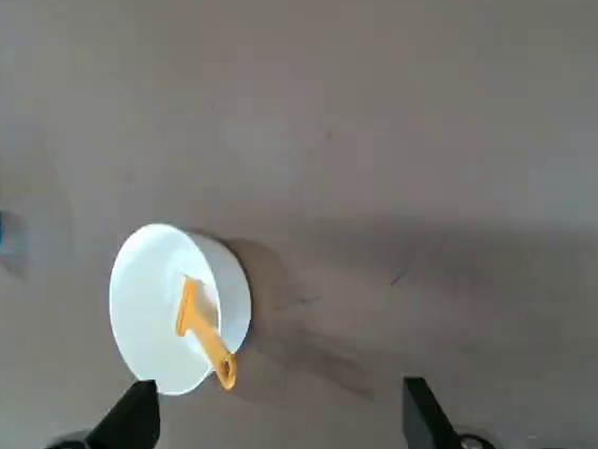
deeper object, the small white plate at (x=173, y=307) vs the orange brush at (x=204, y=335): The small white plate.
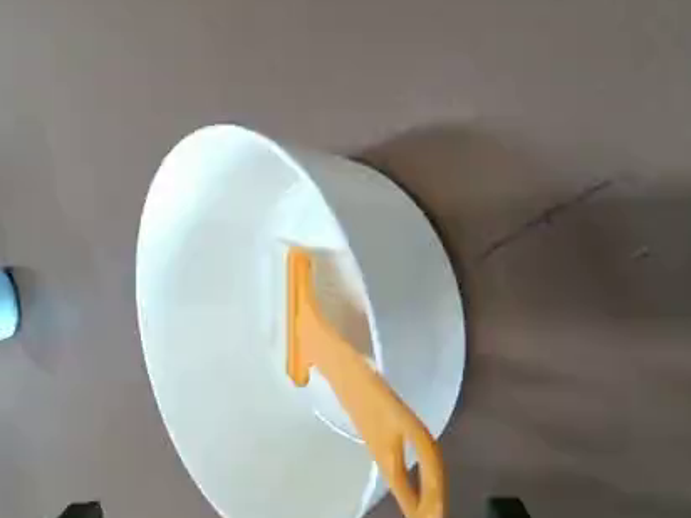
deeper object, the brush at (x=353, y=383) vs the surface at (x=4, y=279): The surface at (x=4, y=279).
